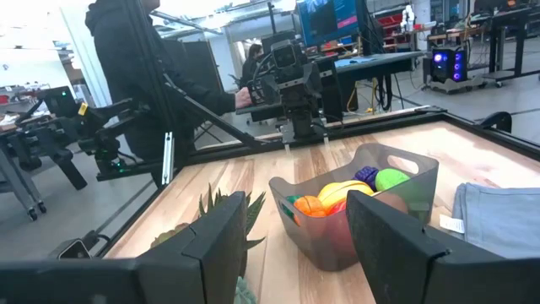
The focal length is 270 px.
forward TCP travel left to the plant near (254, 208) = 166 millimetres.
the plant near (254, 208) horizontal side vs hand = Left.
